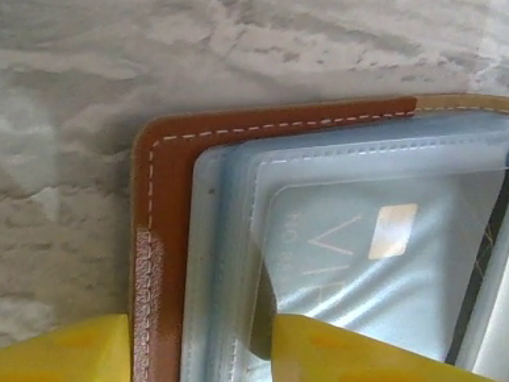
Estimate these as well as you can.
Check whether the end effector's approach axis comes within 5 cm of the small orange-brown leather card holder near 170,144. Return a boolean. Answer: true
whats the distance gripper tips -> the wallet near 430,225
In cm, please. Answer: 5.0
